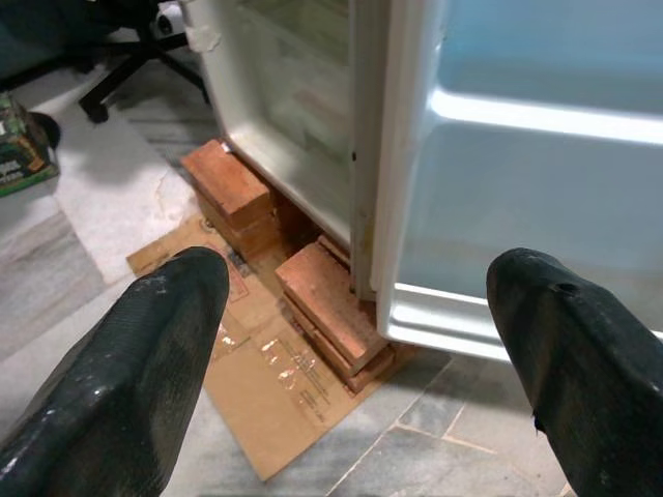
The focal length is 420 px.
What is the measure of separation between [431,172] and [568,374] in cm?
25.3

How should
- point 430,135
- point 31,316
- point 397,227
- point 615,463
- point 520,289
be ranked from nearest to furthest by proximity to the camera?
point 615,463, point 520,289, point 430,135, point 397,227, point 31,316

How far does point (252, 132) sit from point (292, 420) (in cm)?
55.4

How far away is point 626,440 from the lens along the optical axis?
0.192 ft

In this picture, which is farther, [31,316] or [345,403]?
[31,316]

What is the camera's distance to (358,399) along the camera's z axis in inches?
30.58

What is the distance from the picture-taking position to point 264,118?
32.92 inches

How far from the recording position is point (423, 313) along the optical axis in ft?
1.62

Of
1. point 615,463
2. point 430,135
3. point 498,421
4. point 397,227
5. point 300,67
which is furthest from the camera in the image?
point 498,421

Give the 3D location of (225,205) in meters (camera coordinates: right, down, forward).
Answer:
(-0.210, -0.082, 0.805)

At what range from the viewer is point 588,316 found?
0.216ft

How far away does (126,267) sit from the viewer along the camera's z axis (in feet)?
3.16

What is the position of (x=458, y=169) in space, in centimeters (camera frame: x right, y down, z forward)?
(8.8, -5.6, 30.0)

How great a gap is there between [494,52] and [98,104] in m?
1.28

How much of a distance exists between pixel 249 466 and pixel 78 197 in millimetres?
818

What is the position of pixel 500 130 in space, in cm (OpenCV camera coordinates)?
(10.4, -7.4, 26.3)

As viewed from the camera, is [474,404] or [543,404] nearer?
[543,404]

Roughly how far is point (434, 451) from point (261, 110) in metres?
0.71

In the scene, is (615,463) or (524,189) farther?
(524,189)

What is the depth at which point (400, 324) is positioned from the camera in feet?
1.74

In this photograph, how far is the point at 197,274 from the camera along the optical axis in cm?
8.2

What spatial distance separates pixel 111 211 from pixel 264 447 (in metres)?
0.71

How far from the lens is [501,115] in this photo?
26.2 cm
